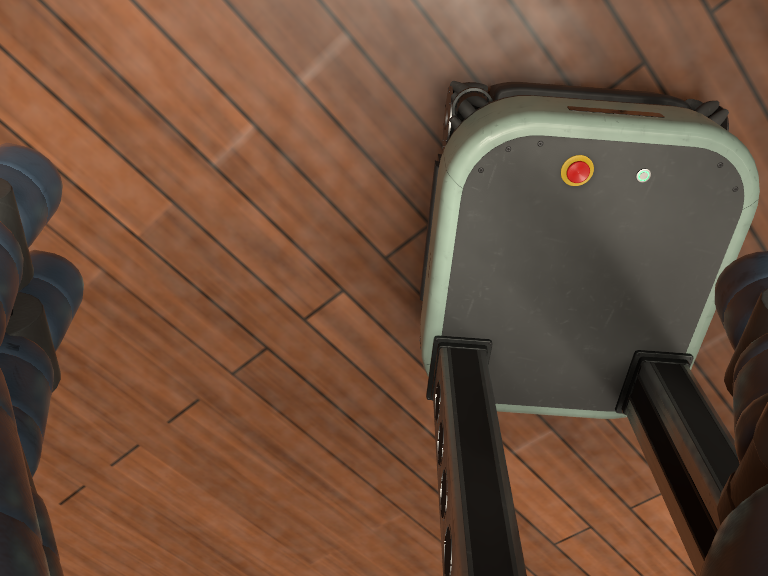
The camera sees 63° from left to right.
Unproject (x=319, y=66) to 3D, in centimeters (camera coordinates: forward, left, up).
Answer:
(109.8, 11.4, 39.2)

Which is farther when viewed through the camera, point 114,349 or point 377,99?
point 114,349

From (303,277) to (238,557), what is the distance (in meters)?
0.990

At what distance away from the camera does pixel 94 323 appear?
140.1 centimetres

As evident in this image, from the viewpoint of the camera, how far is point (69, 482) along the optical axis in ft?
5.504

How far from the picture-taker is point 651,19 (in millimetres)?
1042

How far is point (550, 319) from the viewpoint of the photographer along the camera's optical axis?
1.049 m

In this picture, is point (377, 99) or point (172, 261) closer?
point (377, 99)

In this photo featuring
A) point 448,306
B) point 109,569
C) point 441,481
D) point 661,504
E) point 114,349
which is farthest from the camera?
point 109,569

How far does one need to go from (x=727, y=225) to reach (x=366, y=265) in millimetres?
666

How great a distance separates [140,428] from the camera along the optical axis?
156.6 centimetres

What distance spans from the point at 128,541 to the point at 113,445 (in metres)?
0.388

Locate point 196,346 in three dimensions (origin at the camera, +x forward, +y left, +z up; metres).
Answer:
(1.427, 0.431, -0.135)

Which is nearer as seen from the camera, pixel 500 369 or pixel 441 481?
pixel 441 481

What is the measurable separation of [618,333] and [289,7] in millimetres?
787

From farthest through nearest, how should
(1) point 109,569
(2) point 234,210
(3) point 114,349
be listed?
(1) point 109,569 > (3) point 114,349 > (2) point 234,210

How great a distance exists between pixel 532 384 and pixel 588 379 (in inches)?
3.90

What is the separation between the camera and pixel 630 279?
1.004 m

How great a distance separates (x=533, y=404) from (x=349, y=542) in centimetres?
89.2

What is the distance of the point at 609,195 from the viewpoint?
3.054ft

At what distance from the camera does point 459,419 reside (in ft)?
2.993

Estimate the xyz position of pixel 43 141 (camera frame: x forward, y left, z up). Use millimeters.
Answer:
(1184, 650, 280)

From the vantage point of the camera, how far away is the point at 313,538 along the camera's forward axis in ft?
5.804
